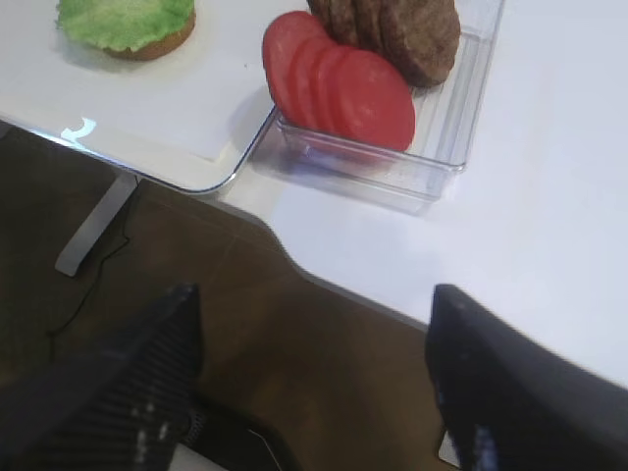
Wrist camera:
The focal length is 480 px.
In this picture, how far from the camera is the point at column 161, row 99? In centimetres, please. 40.0 cm
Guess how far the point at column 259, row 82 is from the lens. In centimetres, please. 40.5 cm
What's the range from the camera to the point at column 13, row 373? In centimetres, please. 109.6 cm
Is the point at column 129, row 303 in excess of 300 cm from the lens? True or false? false
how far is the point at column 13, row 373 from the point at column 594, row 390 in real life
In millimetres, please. 1299 mm
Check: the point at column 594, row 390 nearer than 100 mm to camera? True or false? true
